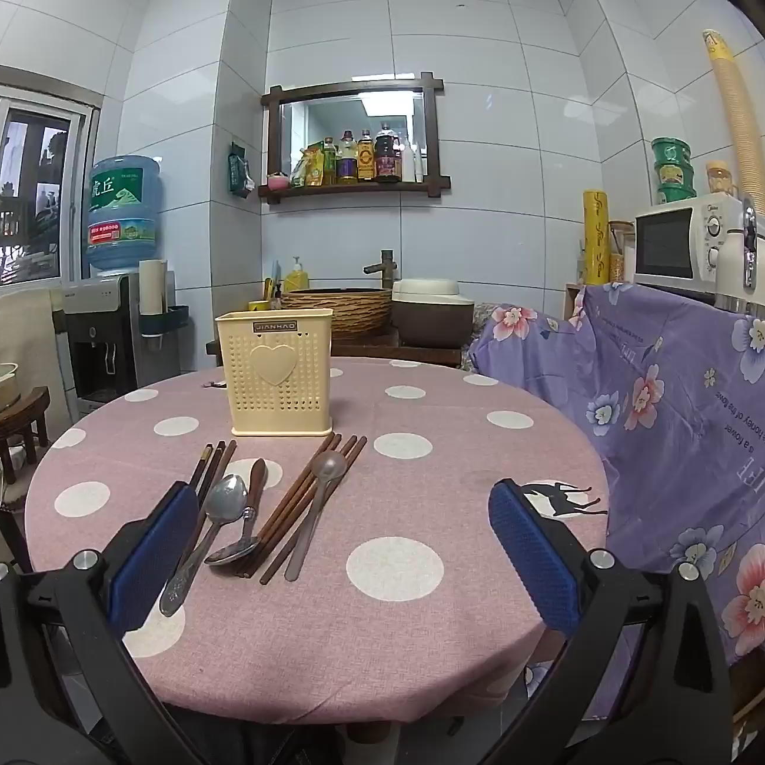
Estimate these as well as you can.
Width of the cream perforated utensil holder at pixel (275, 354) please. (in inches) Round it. 5
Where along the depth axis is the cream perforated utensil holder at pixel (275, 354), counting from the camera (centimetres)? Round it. 43
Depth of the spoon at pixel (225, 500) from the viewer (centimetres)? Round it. 30
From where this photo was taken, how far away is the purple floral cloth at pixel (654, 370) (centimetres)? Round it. 60
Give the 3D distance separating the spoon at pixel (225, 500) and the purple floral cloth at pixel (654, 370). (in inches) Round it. 35
